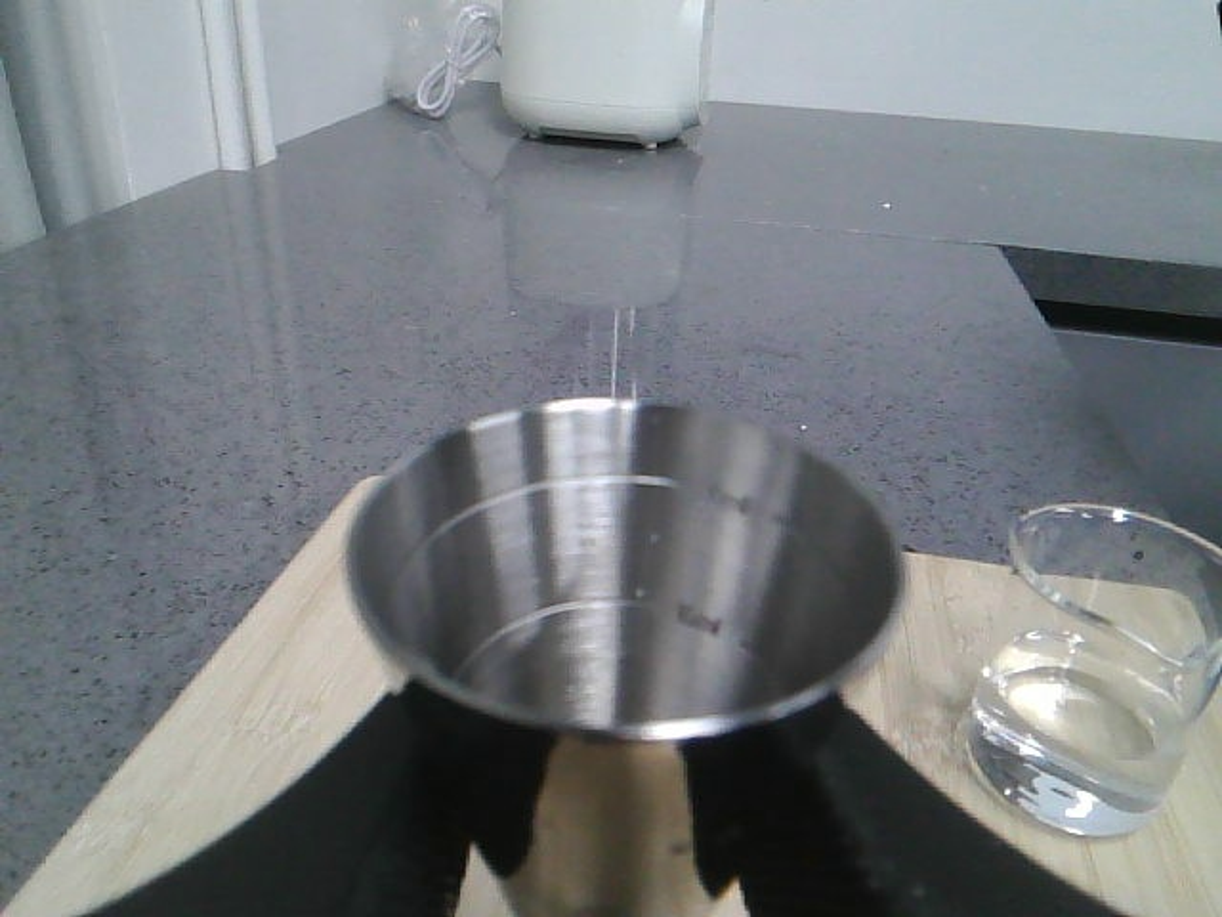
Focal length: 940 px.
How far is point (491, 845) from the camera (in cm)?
8.7
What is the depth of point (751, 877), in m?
0.08
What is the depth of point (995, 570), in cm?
30.7
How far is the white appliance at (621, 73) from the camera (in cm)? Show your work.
Physical span ≈ 20.4 cm
Edge pixels: (501, 73), (705, 73)
Span in pixels = 705 - 501 = 204 px
Depth = focal length · physical span / span in pixels = 940 · 20.4 / 204 = 94.0 cm
